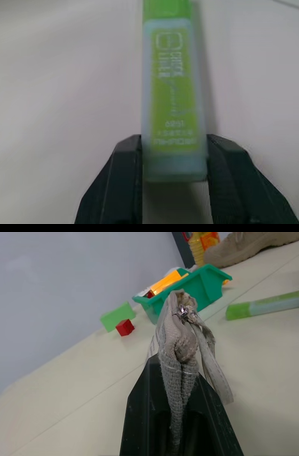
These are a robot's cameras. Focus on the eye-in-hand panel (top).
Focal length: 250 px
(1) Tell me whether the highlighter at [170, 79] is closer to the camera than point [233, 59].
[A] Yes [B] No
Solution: [A] Yes
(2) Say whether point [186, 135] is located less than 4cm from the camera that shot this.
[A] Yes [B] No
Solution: [B] No
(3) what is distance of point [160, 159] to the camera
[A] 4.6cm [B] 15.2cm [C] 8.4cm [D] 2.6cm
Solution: [C] 8.4cm
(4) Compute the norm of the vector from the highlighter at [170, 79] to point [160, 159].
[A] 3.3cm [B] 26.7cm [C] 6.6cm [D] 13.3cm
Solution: [A] 3.3cm
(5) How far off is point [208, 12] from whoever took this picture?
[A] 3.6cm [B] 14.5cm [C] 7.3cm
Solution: [B] 14.5cm
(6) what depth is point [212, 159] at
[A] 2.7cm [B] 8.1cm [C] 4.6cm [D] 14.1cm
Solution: [B] 8.1cm
